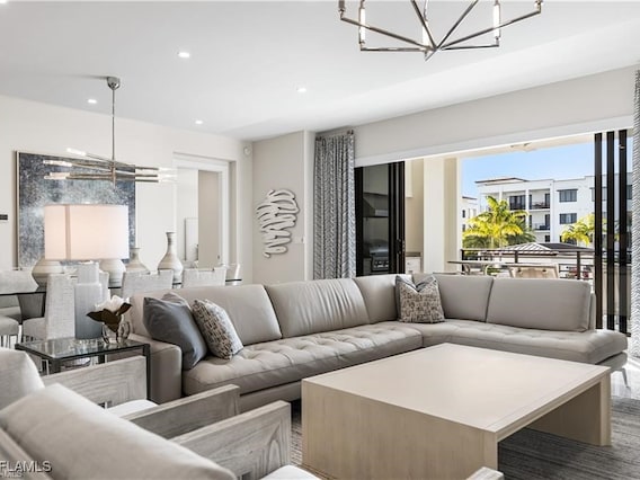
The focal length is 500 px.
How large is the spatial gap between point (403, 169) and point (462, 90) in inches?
84.0

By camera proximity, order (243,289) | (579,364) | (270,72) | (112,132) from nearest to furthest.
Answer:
(579,364)
(243,289)
(270,72)
(112,132)

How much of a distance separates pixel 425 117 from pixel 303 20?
3.09m

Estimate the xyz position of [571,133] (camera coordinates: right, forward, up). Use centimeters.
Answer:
(255, 501, 108)

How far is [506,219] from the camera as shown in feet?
34.7

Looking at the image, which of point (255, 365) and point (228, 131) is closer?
point (255, 365)

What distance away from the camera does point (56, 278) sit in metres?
3.80

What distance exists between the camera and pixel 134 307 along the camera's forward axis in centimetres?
315

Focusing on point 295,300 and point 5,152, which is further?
point 5,152

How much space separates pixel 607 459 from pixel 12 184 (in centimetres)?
582

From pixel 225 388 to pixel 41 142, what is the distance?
16.4 feet

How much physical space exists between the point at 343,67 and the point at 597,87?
100 inches

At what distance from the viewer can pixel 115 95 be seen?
5326 mm

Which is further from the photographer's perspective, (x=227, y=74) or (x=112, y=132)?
(x=112, y=132)

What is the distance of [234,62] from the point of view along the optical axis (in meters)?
4.35

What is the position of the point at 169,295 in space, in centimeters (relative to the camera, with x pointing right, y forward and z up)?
(-94, 318, -35)

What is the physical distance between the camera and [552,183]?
36.6 feet

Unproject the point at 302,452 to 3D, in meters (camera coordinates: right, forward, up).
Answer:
(-0.08, 2.43, -1.03)

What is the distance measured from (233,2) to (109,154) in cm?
366

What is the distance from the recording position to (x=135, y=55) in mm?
4199

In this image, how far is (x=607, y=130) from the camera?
15.7 feet

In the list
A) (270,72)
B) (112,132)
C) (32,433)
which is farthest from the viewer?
(112,132)

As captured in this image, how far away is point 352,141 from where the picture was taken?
698 centimetres
